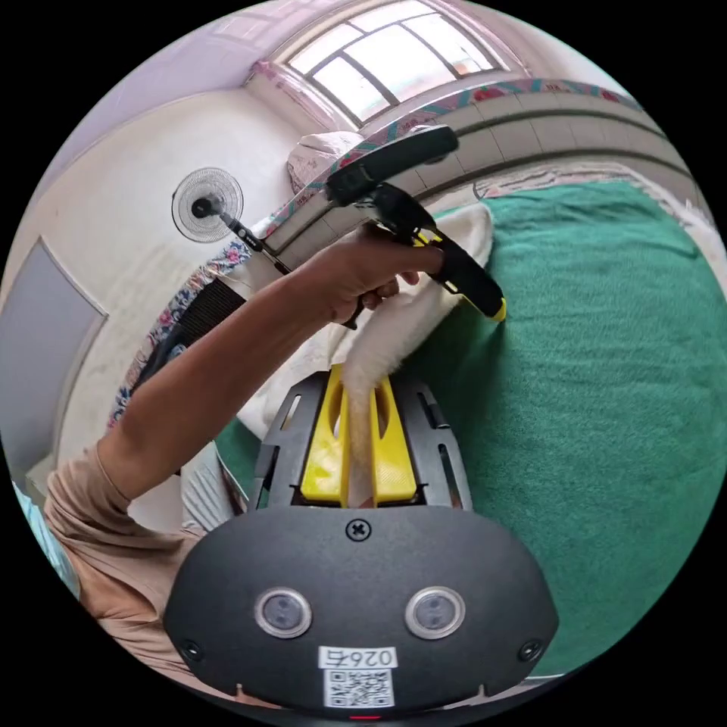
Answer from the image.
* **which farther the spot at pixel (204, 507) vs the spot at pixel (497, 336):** The spot at pixel (204, 507).
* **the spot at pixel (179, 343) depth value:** 30 in.
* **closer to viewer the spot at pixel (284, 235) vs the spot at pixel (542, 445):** The spot at pixel (542, 445).
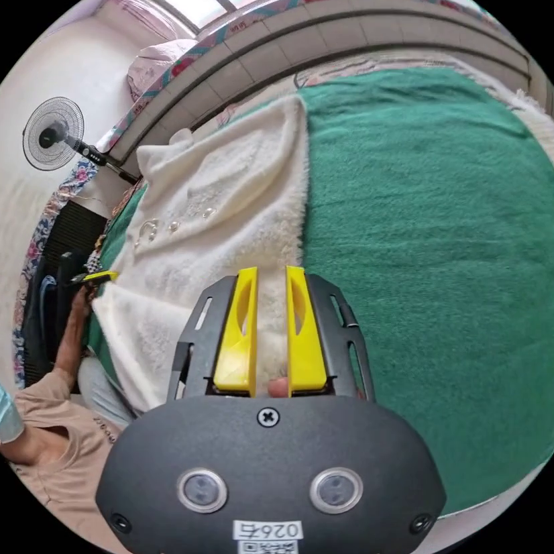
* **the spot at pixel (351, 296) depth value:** 7 in.
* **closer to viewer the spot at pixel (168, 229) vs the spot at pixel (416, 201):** The spot at pixel (416, 201).
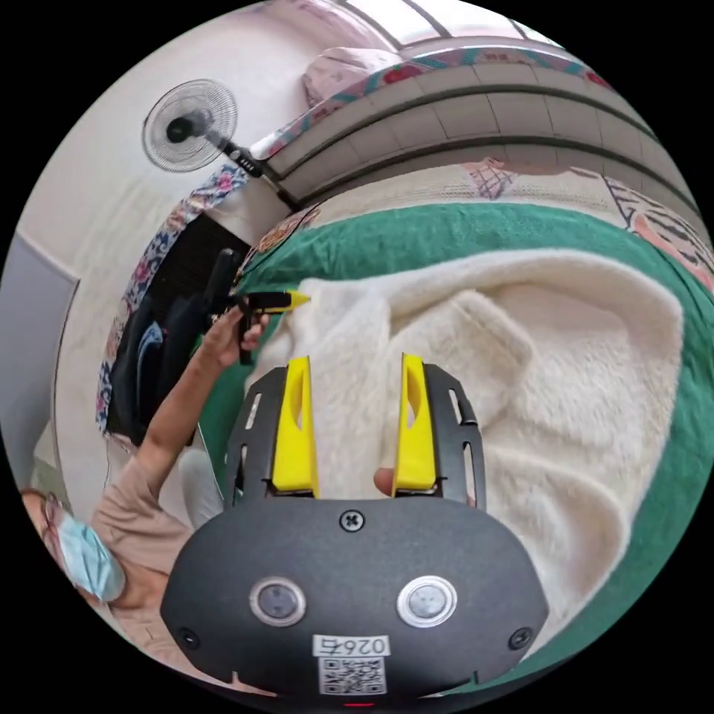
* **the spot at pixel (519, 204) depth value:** 9 in.
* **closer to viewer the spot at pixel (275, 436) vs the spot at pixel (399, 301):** The spot at pixel (275, 436).
